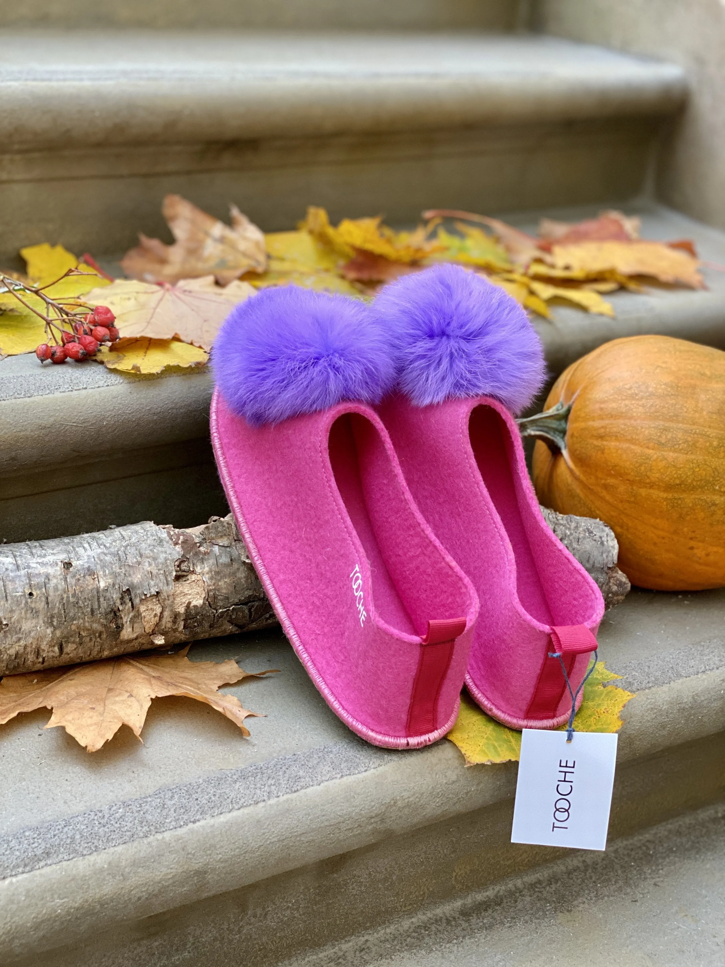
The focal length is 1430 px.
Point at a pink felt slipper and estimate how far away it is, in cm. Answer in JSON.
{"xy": [489, 489], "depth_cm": 72.8}
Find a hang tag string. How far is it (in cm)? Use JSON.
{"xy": [571, 692], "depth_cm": 64.1}
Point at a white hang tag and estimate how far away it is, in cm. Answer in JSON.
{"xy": [564, 789], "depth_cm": 64.0}
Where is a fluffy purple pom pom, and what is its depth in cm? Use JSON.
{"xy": [301, 355], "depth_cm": 67.4}
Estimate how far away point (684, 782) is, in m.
0.77
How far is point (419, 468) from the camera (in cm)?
71.6
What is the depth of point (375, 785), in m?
0.64
